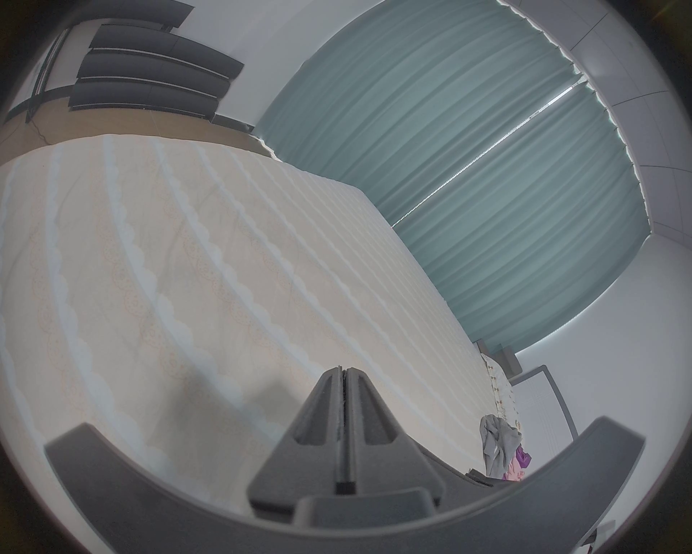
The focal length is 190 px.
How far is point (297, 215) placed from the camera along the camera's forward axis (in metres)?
0.36

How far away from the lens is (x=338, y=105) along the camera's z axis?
4.245 ft

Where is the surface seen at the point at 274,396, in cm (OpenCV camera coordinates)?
(-6.4, 11.0, 14.7)

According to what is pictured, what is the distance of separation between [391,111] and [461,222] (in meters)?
1.04

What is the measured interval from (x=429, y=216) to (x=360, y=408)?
1485 millimetres

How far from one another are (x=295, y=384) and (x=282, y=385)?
0.62 inches

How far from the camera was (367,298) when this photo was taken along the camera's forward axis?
14.77 inches

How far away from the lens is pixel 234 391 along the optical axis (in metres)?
0.12

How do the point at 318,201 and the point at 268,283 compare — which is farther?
the point at 318,201

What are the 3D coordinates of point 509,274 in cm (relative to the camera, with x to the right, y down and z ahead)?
(132.6, -2.2, 121.2)

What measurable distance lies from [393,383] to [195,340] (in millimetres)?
285

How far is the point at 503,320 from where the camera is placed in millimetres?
1359

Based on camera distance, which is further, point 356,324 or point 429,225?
point 429,225

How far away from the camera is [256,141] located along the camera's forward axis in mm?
1736

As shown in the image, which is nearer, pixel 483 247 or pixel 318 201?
pixel 318 201

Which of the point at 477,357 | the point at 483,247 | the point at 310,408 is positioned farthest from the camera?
the point at 483,247

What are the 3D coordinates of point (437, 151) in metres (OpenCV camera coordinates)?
(0.689, -0.935, 1.142)

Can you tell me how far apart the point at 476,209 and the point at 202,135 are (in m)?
2.29

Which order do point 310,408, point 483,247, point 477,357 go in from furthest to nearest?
1. point 483,247
2. point 477,357
3. point 310,408

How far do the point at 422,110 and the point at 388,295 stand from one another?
153.6 centimetres

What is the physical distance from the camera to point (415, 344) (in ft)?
1.38

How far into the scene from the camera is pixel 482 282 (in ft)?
4.33

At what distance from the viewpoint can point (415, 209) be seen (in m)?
1.33
